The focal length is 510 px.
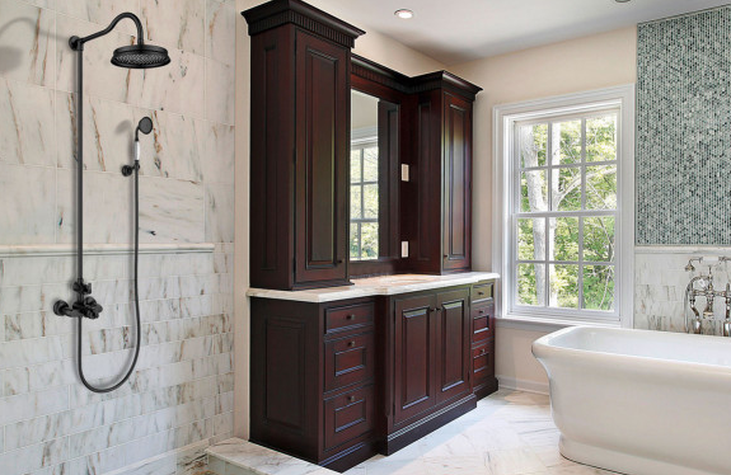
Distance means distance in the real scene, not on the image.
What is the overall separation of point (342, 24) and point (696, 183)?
8.39ft

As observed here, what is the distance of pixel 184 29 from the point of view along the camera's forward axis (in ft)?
8.48

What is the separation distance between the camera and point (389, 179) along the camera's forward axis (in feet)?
12.5

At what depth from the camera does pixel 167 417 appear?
8.14ft

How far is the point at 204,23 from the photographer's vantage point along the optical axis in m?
2.66

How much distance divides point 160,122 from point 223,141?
1.15 ft

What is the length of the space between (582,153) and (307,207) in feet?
7.98

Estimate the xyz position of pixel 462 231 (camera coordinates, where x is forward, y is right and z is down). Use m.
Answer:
(4.17, 0.78, -0.05)

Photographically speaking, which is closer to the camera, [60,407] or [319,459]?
[60,407]

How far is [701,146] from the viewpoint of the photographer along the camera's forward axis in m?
3.44

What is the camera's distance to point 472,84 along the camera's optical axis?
4229mm

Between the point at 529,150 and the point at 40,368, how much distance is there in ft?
12.1

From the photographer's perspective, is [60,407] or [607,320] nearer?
[60,407]

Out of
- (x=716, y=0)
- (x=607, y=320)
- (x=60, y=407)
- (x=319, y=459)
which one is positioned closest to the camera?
(x=60, y=407)

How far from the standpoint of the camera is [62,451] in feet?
6.89

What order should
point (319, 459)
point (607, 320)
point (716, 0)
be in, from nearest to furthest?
point (319, 459) < point (716, 0) < point (607, 320)

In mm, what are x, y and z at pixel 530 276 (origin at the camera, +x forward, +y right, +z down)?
(4255, 1369, 322)

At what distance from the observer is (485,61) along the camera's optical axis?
14.4 ft

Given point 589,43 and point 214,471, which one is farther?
point 589,43

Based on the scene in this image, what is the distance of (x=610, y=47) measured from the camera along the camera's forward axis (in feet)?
12.4

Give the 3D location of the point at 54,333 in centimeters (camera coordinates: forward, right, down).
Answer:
(209, -126, 39)

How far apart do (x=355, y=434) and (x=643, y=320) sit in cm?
227

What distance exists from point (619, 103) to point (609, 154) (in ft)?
1.23
